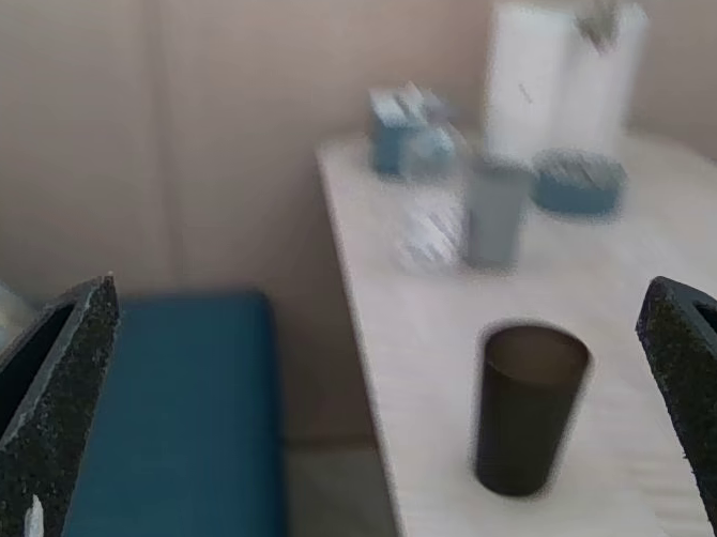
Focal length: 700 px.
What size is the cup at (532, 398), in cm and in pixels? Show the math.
Real size ≈ 12.4 cm
Endpoints: (527, 496), (537, 325)
Size in pixels = √((537 − 527)² + (496 − 325)²) = 171 px
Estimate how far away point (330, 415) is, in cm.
156.0
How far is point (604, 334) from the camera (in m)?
0.699
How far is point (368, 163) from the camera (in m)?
1.103
